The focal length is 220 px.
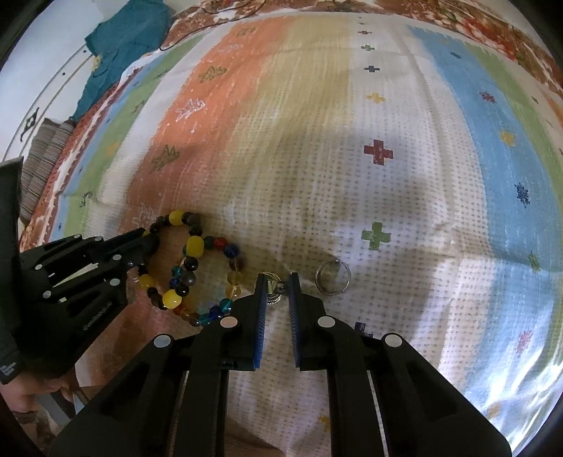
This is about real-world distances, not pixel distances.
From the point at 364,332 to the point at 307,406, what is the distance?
5.6cm

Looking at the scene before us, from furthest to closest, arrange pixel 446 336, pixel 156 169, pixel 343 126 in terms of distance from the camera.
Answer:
1. pixel 156 169
2. pixel 343 126
3. pixel 446 336

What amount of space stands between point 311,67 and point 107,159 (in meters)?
0.29

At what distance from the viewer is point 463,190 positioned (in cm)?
10.4

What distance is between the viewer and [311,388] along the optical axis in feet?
0.32

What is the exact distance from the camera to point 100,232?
179 millimetres

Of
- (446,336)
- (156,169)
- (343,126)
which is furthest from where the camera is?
(156,169)

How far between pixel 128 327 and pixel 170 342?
126 mm

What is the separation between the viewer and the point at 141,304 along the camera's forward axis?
0.14 meters

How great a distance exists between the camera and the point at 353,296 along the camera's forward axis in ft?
0.35

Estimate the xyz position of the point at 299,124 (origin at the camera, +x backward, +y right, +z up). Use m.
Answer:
(-0.150, 0.014, 0.080)

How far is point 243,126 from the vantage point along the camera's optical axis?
6.54 inches

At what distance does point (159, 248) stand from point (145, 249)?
0.01 meters

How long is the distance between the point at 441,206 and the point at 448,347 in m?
0.08

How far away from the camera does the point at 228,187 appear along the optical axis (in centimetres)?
14.8

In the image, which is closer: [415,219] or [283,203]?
[415,219]

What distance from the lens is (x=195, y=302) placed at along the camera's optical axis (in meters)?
0.13

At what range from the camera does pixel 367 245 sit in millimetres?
112

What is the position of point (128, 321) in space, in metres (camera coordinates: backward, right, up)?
(-0.140, -0.131, -0.078)

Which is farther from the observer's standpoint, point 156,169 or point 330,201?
point 156,169

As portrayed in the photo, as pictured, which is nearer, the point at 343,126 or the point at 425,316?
the point at 425,316

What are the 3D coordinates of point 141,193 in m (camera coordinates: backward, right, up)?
(-0.177, -0.135, 0.035)

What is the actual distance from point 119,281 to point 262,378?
4.06 inches
